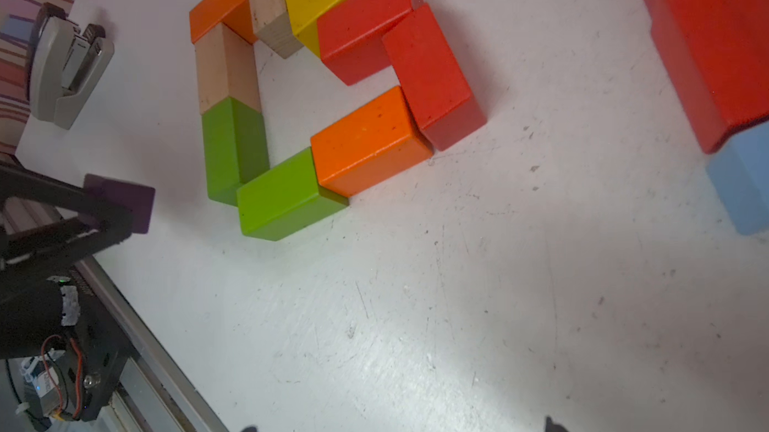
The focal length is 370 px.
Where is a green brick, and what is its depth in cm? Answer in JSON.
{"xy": [281, 200], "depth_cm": 21.9}
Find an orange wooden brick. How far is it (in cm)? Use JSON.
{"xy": [373, 143], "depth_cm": 19.5}
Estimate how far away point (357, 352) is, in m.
0.210
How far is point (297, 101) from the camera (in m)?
0.262
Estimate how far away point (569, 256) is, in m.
0.171
